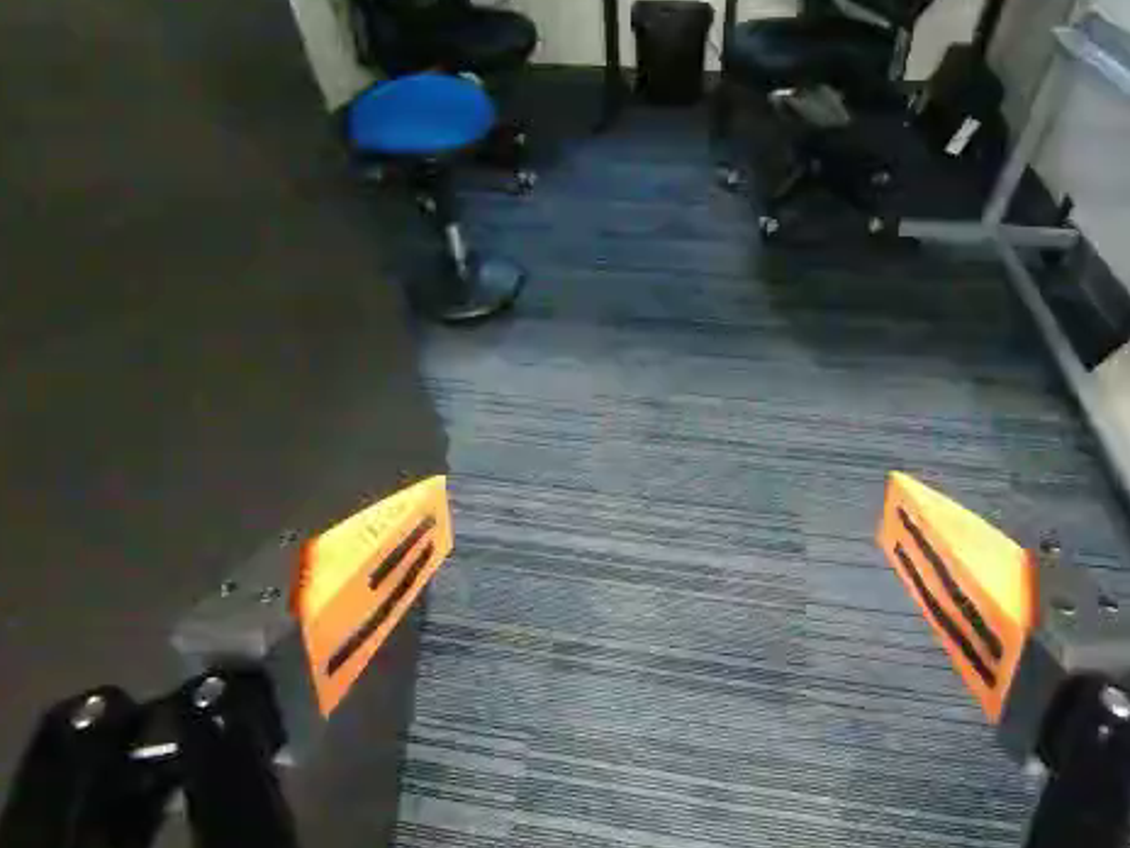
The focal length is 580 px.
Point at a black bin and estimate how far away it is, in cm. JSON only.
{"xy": [670, 28], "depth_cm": 258.4}
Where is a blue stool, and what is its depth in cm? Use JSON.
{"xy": [417, 120], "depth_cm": 130.3}
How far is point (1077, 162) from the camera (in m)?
1.86
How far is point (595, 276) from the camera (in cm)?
180.0
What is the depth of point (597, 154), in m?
2.42
